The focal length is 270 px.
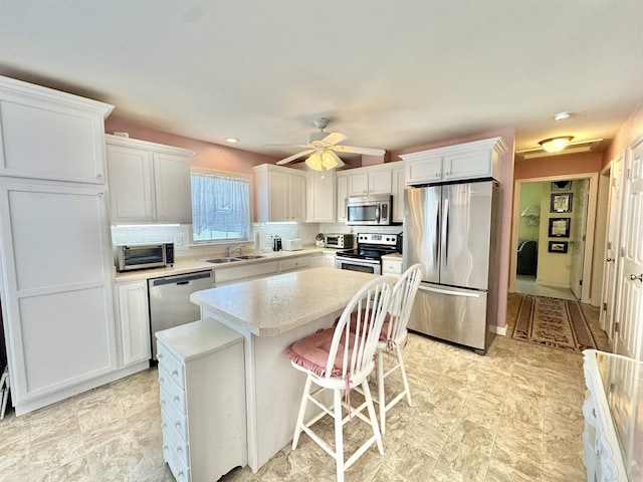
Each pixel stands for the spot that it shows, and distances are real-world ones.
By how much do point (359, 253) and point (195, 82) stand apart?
9.53ft

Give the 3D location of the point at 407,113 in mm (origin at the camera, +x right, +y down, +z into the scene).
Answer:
(845, -1250, 2697)

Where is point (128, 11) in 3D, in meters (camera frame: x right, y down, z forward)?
(-0.97, -1.15, 1.37)

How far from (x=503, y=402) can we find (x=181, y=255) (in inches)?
144

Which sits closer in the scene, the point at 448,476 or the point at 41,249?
the point at 448,476

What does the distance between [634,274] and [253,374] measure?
10.9ft

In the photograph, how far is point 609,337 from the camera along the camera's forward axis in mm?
3148

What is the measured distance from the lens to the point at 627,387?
1206 mm

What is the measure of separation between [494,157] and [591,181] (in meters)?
2.87

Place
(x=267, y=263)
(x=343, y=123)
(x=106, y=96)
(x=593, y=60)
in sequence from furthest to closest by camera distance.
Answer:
(x=267, y=263), (x=343, y=123), (x=106, y=96), (x=593, y=60)

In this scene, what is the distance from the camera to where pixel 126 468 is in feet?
5.19

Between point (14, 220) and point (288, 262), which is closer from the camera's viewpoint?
point (14, 220)

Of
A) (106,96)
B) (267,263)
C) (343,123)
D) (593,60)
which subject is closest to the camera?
(593,60)

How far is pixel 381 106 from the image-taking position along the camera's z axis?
8.33ft

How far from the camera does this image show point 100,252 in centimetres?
228

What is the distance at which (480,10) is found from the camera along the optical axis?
53.4 inches

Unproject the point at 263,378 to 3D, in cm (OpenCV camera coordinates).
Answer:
(-32, 77, 154)

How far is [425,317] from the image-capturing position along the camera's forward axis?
325 cm

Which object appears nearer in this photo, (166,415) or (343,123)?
(166,415)

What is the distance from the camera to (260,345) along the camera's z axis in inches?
59.4

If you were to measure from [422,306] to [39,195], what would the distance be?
3657 mm

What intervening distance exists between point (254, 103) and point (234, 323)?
1.96 meters

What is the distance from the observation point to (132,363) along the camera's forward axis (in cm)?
250
